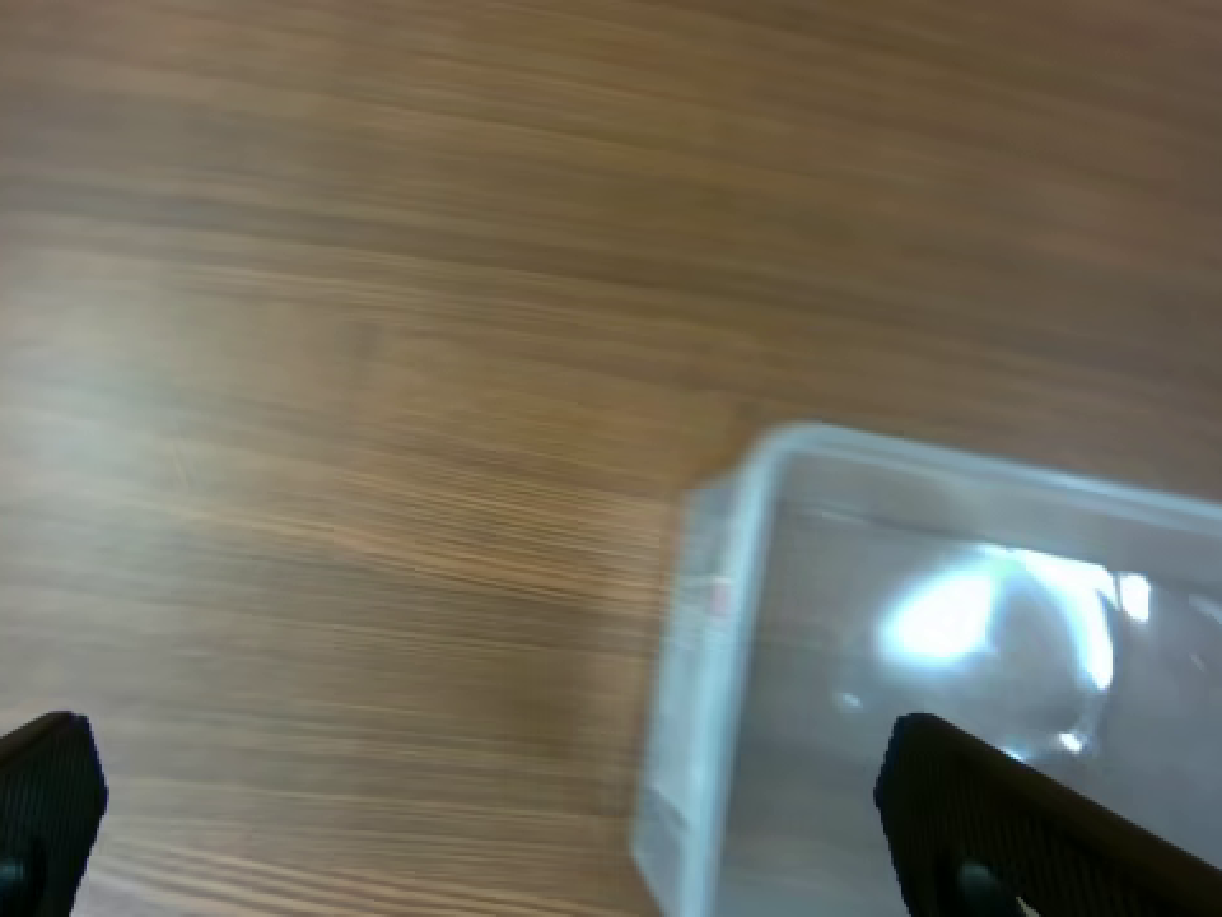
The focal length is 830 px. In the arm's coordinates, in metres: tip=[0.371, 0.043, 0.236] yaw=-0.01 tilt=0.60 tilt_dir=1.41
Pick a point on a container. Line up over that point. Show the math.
Container: pixel (1065, 610)
Where the gripper would land: (433, 626)
Offset right in the image ≈ 0.288 m
Offset up in the image ≈ 0.007 m
Image right, in the arm's axes = (cos(yaw), sin(yaw)) = (cos(-0.01), sin(-0.01)) = (1.000, -0.010)
Image up, in the arm's axes = (-sin(yaw), cos(yaw)) = (0.010, 1.000)
Move = offset right × image right + offset up × image up = 0.288 × (1.000, -0.010) + 0.007 × (0.010, 1.000) = (0.288, 0.004) m
Target = tip + move = (0.371, 0.043) + (0.288, 0.004) = (0.659, 0.047) m
Distance to move = √(0.288² + 0.004²) = 0.288 m
Lined up already (within 0.02 m)? 0.288 ≥ 0.02, so no
